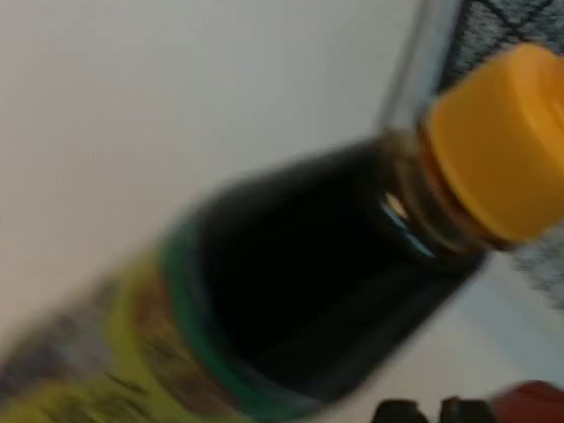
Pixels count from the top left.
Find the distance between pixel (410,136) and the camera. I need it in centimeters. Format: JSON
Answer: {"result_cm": 15.2}
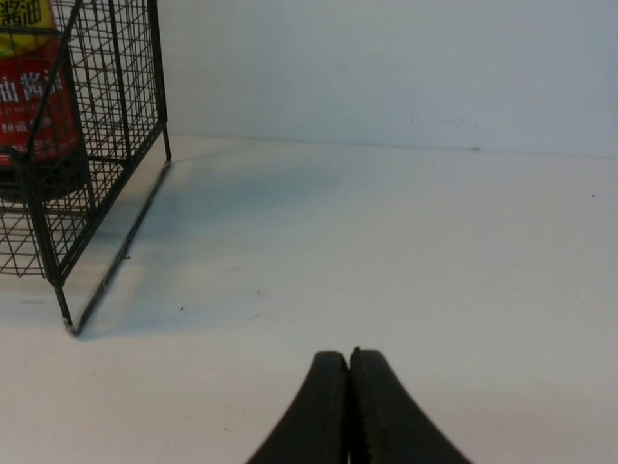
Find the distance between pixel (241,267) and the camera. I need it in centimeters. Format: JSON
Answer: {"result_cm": 41.9}
